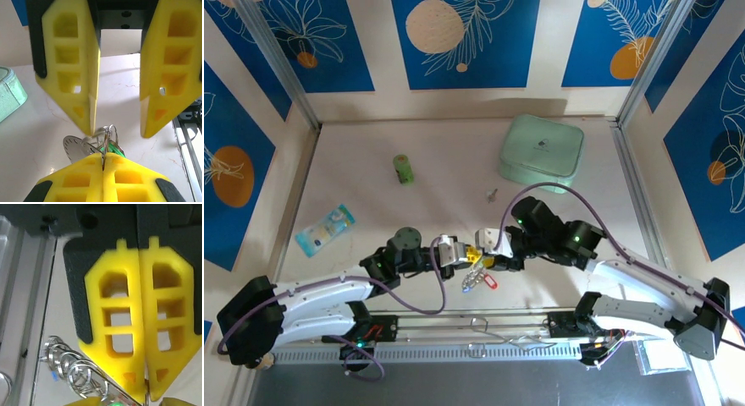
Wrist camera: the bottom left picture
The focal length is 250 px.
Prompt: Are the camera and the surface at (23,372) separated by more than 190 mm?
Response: Yep.

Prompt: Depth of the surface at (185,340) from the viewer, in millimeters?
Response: Looks like 94 mm.

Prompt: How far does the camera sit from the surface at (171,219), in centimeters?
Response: 8.8 cm from the camera.

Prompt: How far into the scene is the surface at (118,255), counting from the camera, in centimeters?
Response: 8.9 cm, roughly.

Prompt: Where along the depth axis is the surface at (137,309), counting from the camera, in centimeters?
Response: Estimated at 9.2 cm.

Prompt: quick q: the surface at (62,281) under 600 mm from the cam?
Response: Yep.

